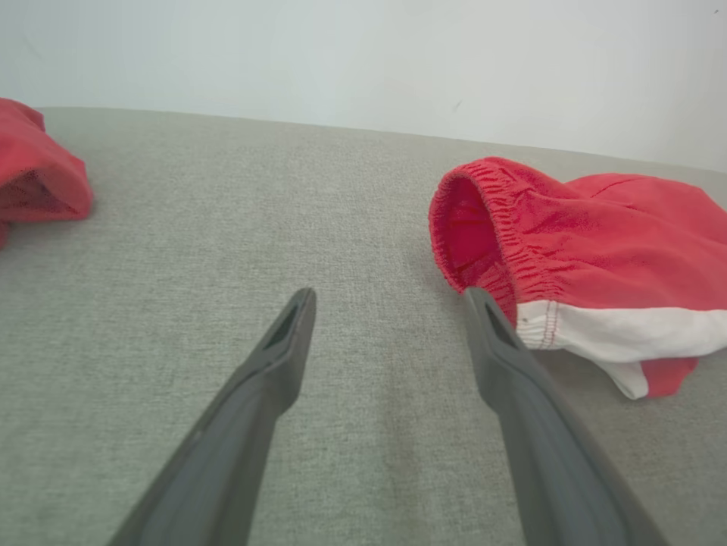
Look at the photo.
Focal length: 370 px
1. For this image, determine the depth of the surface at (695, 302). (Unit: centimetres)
15.7 cm.
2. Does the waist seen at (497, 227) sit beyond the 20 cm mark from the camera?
No.
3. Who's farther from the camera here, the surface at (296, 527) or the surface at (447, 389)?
The surface at (447, 389).
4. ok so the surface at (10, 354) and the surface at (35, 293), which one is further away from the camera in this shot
The surface at (35, 293).
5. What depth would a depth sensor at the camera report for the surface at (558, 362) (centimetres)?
18.6 cm.
